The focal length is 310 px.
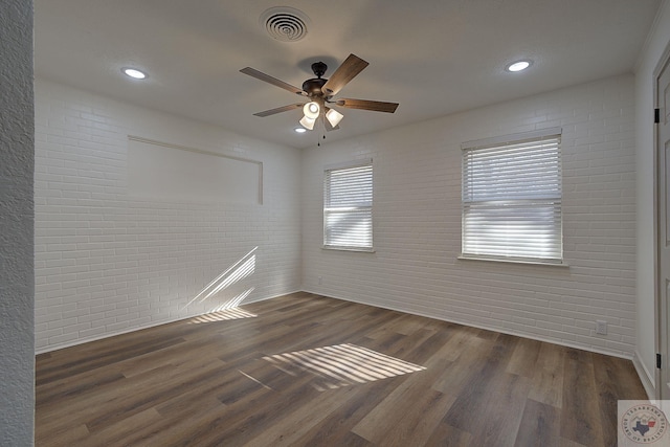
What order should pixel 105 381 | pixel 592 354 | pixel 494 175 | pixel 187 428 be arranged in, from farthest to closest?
pixel 494 175
pixel 592 354
pixel 105 381
pixel 187 428

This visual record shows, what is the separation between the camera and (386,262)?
14.9 feet

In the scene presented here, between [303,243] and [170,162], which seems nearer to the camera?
[170,162]

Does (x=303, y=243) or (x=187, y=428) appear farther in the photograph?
(x=303, y=243)

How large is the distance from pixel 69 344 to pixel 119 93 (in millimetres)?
2690

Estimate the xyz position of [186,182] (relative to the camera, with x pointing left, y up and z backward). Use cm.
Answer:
(200, 55, -416)

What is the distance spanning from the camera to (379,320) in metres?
4.00

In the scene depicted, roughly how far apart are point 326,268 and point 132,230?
2.88 metres

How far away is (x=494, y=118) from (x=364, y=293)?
296cm

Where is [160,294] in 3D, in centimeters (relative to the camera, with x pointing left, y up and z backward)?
(218, -89, -385)

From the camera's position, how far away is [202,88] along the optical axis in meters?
3.20

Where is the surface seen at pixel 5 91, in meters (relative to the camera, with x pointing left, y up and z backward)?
(0.53, 0.21, -0.49)

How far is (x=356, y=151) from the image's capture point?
4.87 meters

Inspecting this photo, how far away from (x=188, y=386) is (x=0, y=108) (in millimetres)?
2504

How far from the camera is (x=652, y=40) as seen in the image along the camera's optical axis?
88.0 inches

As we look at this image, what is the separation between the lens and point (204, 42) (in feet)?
7.89

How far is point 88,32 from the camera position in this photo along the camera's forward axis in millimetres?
2285

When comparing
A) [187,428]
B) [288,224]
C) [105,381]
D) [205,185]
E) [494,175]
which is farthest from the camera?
[288,224]

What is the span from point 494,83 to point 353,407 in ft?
10.5

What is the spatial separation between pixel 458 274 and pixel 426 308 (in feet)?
2.12

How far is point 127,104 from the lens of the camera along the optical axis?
3.57m

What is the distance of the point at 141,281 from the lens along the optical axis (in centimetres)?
369

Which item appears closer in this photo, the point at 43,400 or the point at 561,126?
the point at 43,400
